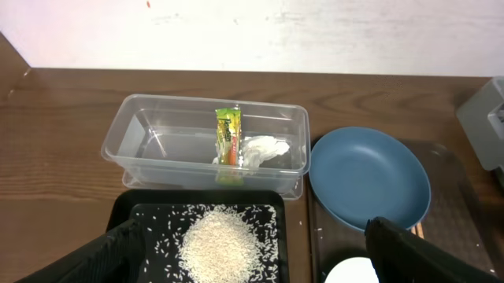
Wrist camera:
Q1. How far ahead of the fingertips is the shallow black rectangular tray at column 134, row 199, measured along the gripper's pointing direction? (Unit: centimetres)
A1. About 27.1 centimetres, forward only.

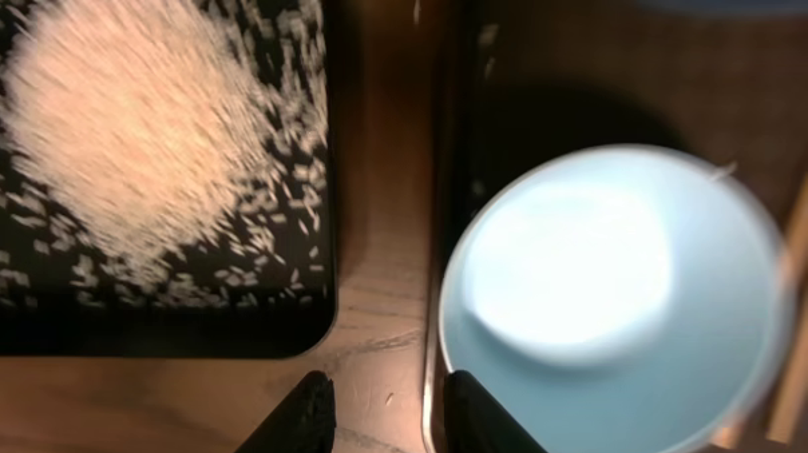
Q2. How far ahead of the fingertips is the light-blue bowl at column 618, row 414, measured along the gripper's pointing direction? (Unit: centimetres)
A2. About 5.4 centimetres, forward only.

